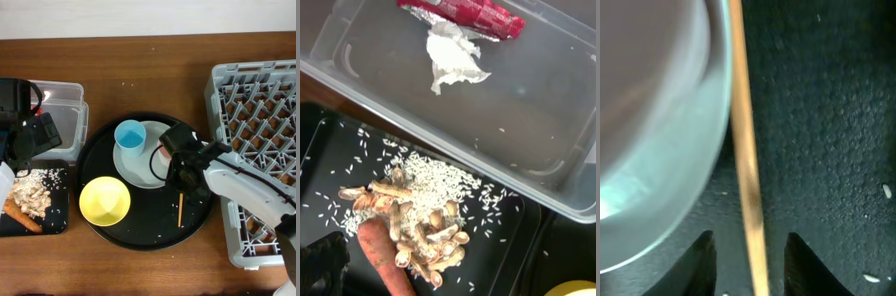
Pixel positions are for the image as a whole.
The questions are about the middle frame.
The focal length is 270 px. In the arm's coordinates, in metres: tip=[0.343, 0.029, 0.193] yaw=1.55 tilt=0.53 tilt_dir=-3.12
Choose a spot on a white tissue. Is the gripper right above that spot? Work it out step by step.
White tissue: at (451, 58)
Going straight down, the gripper lands at: (484, 194)
Offset right in the image ≈ -0.033 m
Offset up in the image ≈ 0.135 m
Image right, in the arm's axes = (cos(yaw), sin(yaw)) = (cos(1.55), sin(1.55)) = (0.021, 1.000)
Image up, in the arm's axes = (-sin(yaw), cos(yaw)) = (-1.000, 0.021)
Move = offset right × image right + offset up × image up = -0.033 × (0.021, 1.000) + 0.135 × (-1.000, 0.021) = (-0.136, -0.030) m
New position = tip + move = (0.343, 0.029) + (-0.136, -0.030) = (0.207, -0.001) m
Length of the move = √((-0.136)² + (-0.030)²) = 0.139 m
Lined up (within 0.02 m)? 0.139 ≥ 0.02, so no
